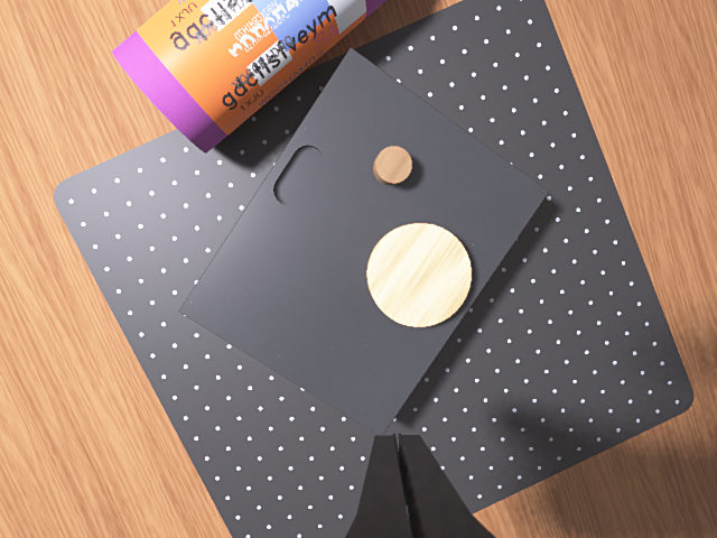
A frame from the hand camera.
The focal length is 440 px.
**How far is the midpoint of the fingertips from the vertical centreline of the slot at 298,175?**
11.2 centimetres.

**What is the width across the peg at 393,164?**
1.8 centimetres.

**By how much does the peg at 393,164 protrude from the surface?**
1.3 centimetres.

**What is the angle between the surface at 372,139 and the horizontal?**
0°.

